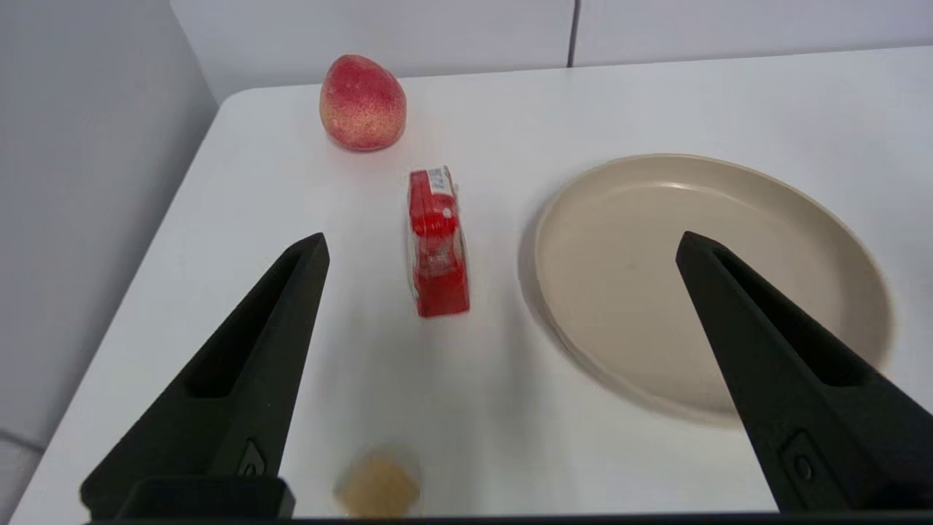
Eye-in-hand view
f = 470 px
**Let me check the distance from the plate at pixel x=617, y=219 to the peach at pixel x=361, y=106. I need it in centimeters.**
Approx. 22.6 cm.

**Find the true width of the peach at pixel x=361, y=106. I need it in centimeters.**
Approx. 7.2 cm.

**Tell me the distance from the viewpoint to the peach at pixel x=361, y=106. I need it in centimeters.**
Approx. 38.7 cm.

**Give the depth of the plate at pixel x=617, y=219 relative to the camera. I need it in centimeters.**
Approx. 35.7 cm.

